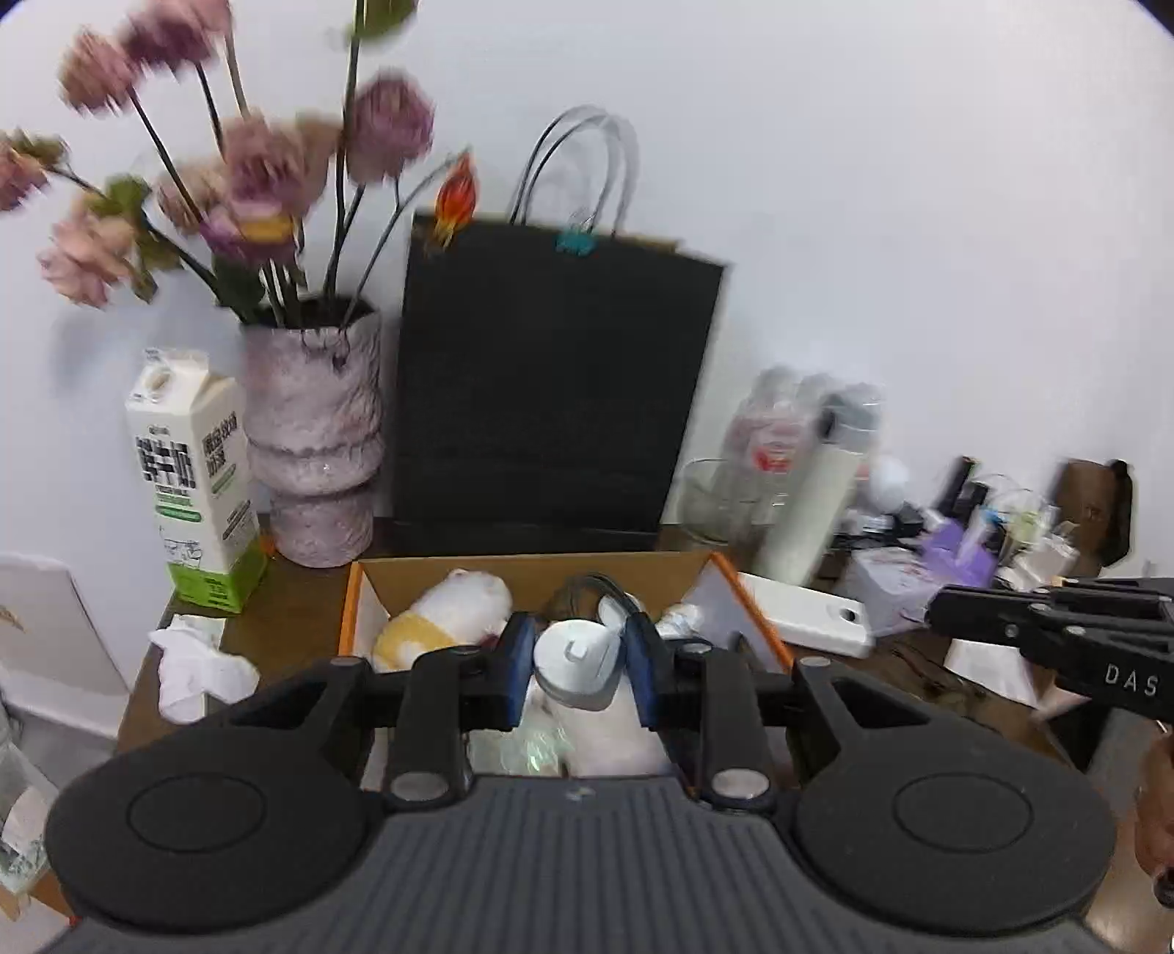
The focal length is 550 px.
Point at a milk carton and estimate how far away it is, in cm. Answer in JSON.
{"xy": [195, 470], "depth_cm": 33.5}
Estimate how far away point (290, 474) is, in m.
0.416
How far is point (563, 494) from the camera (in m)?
0.495
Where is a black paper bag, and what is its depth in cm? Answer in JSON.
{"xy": [544, 375], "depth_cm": 43.6}
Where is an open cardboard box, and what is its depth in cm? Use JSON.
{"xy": [529, 577], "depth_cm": 45.8}
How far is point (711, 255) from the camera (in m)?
0.504
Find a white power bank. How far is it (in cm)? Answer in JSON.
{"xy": [808, 617], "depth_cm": 50.9}
